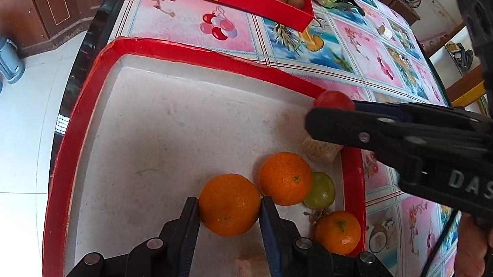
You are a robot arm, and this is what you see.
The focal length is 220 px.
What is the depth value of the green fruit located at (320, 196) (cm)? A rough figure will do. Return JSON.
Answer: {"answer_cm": 14}
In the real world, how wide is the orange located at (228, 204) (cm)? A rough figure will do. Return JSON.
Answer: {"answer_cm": 3}
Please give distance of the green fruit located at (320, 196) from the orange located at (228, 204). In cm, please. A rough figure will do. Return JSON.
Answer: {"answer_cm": 7}
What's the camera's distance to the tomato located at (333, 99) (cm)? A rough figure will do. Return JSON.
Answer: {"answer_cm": 12}
